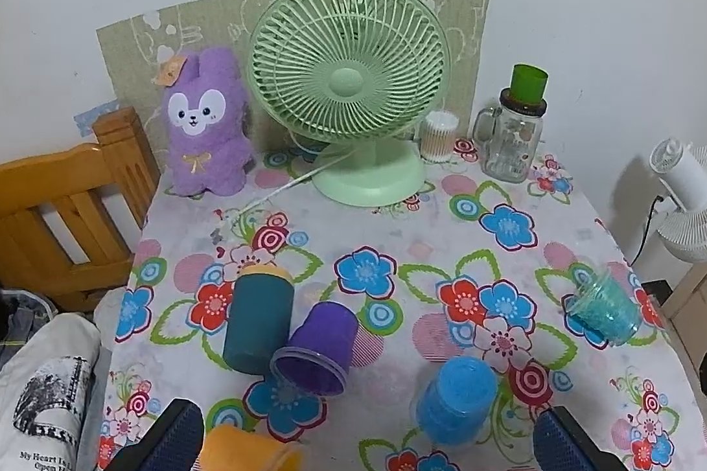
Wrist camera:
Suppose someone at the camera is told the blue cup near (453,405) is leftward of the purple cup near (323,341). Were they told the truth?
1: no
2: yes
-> 1: no
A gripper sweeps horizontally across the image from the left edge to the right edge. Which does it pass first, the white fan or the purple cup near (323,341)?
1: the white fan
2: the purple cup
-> 2: the purple cup
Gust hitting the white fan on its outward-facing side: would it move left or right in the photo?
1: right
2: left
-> 2: left
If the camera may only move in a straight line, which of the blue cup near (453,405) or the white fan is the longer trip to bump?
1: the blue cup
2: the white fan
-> 2: the white fan
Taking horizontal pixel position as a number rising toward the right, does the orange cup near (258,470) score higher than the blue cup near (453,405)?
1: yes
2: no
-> 2: no
